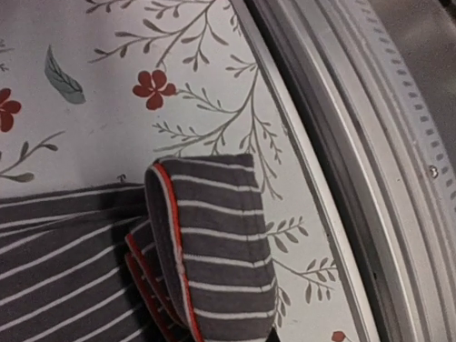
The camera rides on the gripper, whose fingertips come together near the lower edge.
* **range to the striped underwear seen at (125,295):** 0.09 m
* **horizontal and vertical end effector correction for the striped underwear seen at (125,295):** left: 0.04 m, then up: 0.02 m
